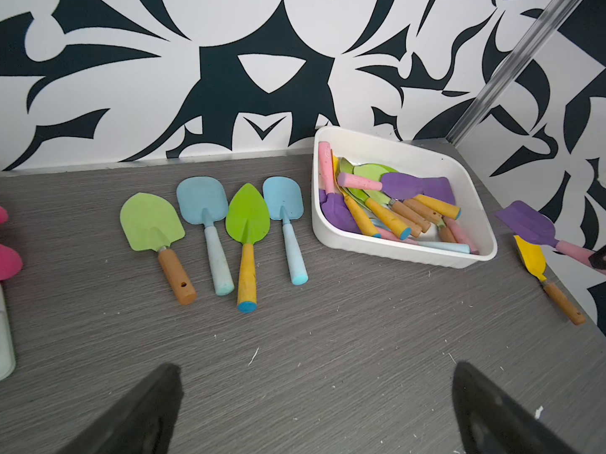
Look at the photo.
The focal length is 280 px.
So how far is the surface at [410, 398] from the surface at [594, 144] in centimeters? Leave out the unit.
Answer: 63.3
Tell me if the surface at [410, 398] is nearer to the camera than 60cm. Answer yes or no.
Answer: Yes.
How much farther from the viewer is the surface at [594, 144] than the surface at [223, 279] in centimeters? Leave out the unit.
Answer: 18.3
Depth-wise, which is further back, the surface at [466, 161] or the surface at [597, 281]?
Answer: surface at [466, 161]
